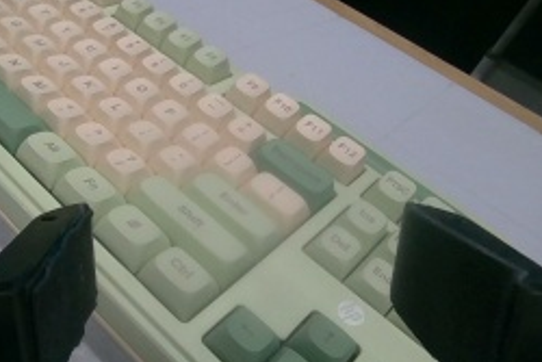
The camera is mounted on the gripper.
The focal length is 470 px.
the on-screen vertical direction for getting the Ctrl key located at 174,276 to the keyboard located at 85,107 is up
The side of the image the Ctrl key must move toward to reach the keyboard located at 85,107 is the left.
